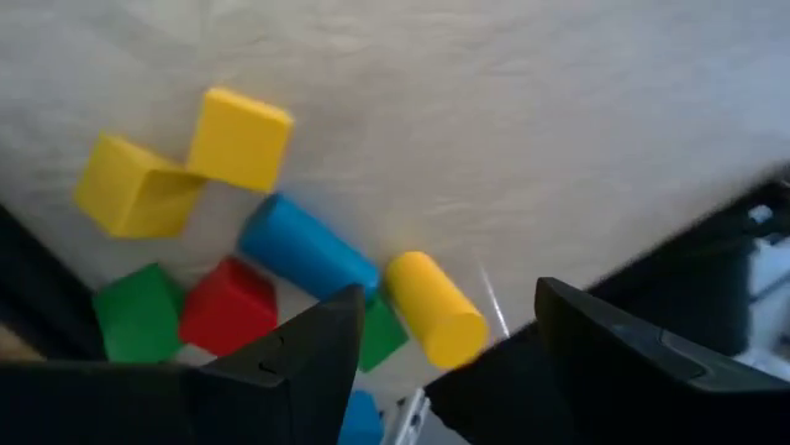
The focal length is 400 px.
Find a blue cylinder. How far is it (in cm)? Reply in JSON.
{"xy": [306, 251], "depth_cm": 17.0}
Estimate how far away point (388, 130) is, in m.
0.187
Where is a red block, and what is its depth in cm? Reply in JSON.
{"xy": [232, 303], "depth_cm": 16.3}
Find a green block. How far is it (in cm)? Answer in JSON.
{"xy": [140, 313], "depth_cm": 16.8}
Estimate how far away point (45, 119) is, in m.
0.146
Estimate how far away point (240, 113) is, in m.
0.136
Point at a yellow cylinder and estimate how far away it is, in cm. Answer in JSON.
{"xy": [435, 310], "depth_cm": 17.6}
